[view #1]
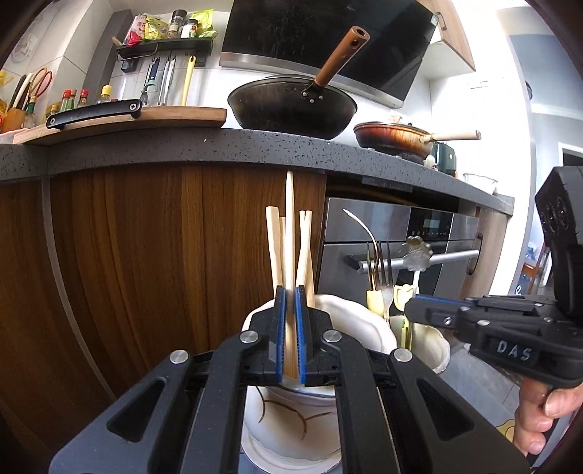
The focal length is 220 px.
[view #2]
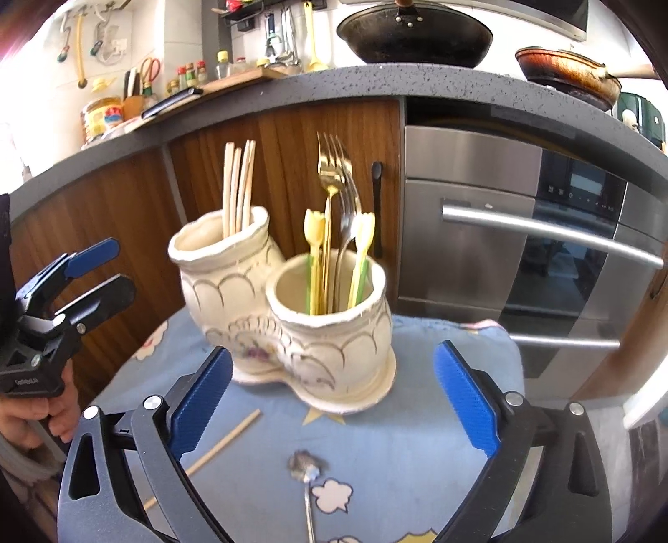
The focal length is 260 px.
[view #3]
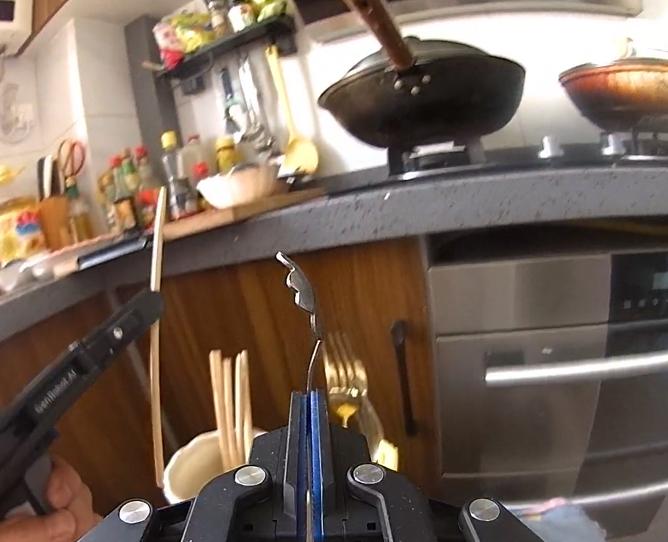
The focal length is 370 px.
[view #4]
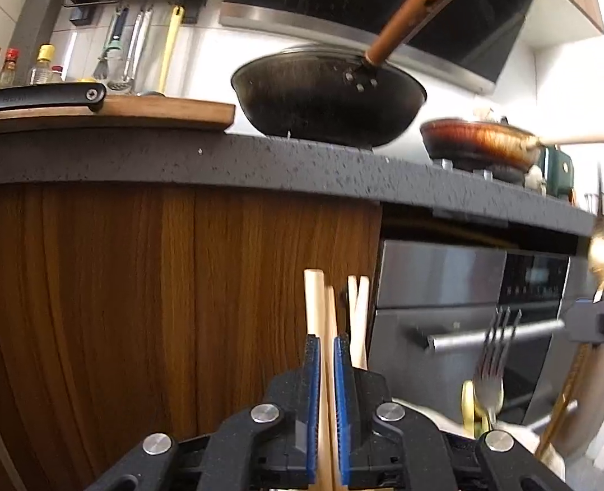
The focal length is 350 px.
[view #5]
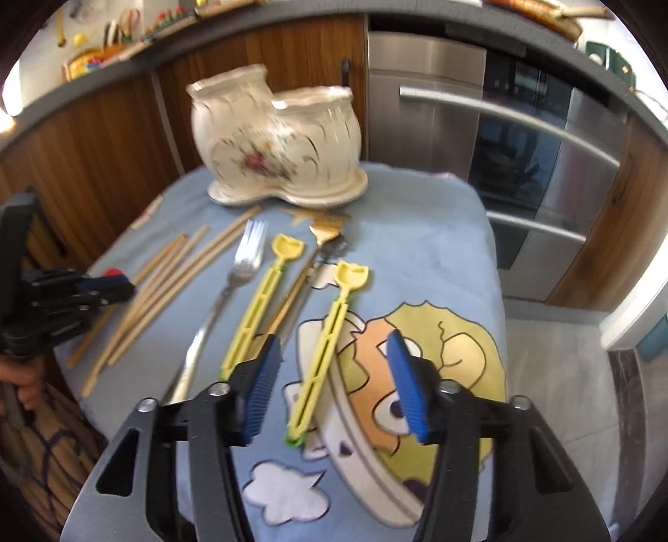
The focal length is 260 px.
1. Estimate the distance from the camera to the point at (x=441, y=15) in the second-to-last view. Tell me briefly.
Roughly 76.8 centimetres from the viewpoint.
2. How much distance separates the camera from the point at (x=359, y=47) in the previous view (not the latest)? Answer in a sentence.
It's roughly 83.9 centimetres from the lens.
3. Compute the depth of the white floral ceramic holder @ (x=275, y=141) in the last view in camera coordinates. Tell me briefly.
Close to 19.8 centimetres.
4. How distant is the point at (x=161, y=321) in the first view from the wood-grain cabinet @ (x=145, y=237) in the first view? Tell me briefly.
Somewhere around 14.3 centimetres.
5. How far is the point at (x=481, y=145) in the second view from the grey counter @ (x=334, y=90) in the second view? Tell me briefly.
Roughly 20.3 centimetres.
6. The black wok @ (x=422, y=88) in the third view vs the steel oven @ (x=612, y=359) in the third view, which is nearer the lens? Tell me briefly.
Closer: the steel oven
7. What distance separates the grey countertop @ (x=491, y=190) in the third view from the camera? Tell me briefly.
30.1 centimetres or so.
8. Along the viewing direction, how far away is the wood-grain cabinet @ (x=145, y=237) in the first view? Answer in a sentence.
It's about 27.2 centimetres away.
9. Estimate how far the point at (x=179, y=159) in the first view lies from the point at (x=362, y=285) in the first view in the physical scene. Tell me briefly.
Best guess: 38.1 centimetres.
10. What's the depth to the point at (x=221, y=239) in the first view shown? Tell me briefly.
31.0 centimetres, roughly.
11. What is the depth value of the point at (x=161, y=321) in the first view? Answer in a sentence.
It's roughly 31.1 centimetres from the lens.
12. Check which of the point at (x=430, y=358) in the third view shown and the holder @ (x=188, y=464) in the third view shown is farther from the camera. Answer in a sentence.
The farther one is the point at (x=430, y=358) in the third view shown.
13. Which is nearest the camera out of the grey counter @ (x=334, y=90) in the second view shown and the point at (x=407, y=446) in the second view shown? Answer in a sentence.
The point at (x=407, y=446) in the second view shown is nearer the lens.
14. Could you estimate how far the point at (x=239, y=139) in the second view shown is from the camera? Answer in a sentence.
The depth is 36.7 centimetres.
